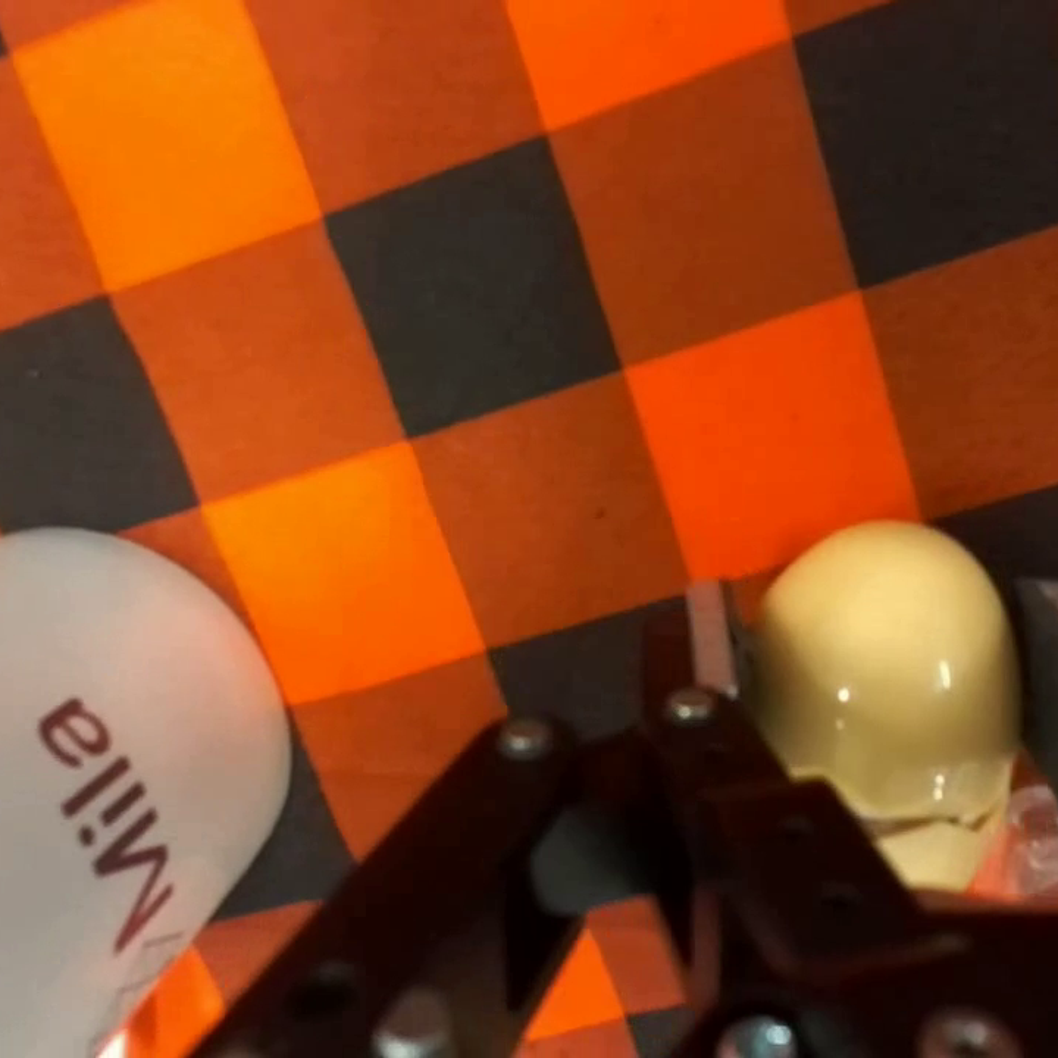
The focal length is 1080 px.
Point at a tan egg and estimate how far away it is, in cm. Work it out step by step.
Position in the image: (883, 629)
Edges: (887, 522), (887, 822)
Span in the image = 822 - 522 = 300 px
Actual span ≈ 4.4 cm
Depth = focal length · actual span / span in the image = 1080 · 4.4 / 300 = 15.8 cm
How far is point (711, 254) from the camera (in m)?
0.177
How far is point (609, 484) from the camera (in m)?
0.189
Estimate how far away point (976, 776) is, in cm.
15.3
